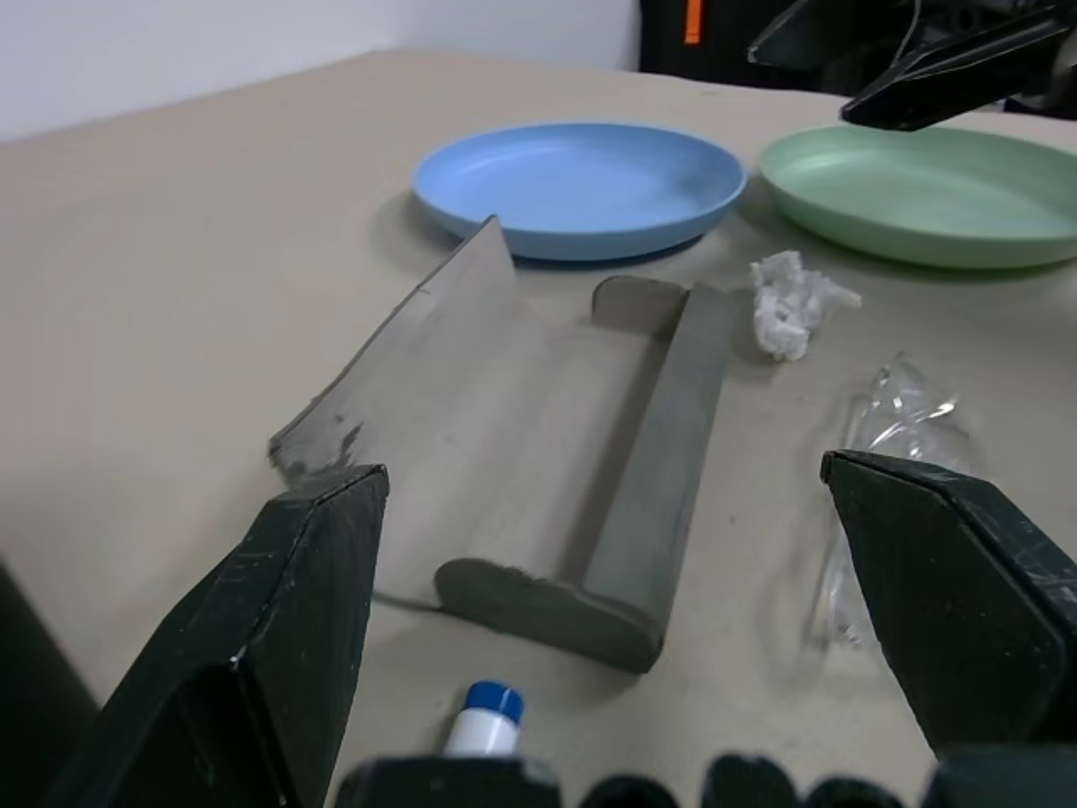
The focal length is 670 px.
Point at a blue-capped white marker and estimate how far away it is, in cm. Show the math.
Position in the image: (482, 719)
Edge pixels: (459, 715), (519, 729)
Apparent size = sqrt((519 - 459)^2 + (729 - 715)^2) = 62 px
Actual size ≈ 1.3 cm
Distance from the camera = focal length * actual size / apparent size = 670 * 1.3 / 62 = 14.0 cm
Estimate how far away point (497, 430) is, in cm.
21.5
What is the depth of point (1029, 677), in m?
0.062
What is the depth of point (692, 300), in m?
0.236
